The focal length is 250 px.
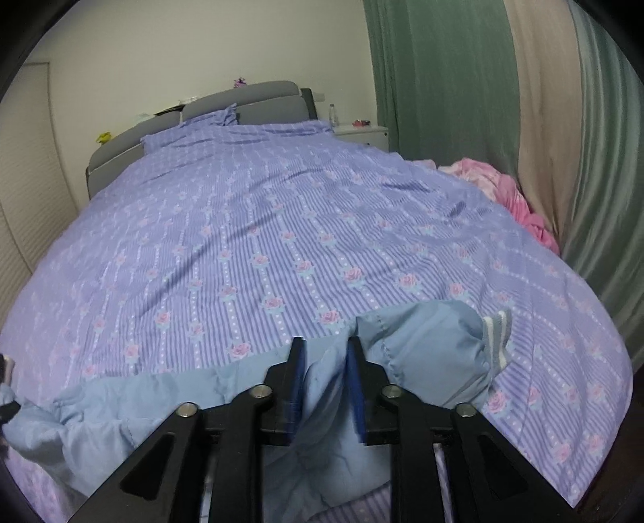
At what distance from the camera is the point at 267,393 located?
0.072m

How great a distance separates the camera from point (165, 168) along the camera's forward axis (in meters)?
0.948

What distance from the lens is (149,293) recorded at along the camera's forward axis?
0.292 meters

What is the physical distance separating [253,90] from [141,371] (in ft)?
5.714

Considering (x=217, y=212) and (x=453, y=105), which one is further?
(x=453, y=105)

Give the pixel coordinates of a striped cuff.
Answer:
[497,334]

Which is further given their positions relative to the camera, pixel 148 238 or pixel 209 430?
pixel 148 238

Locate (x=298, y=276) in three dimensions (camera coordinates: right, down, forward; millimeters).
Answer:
(-32, 0, 293)

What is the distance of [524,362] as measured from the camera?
17.8 centimetres

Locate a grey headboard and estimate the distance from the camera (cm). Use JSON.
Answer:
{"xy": [242, 101], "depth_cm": 124.6}

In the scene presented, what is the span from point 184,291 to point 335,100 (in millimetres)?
1949

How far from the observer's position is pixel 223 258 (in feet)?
1.099

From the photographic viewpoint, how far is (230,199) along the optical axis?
0.482 m

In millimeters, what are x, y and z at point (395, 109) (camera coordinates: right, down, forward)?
(484, -1157, 1383)

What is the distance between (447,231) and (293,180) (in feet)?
1.130

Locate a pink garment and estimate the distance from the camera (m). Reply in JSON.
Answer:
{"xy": [515, 197], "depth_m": 0.755}

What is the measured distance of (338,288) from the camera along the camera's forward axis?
0.272m

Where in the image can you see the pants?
(423, 342)

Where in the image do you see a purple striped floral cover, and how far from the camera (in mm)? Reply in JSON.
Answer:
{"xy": [282, 225], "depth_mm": 383}

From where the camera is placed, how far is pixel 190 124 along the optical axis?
3.837ft

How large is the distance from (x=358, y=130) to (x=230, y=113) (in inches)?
37.14

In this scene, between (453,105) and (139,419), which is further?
(453,105)
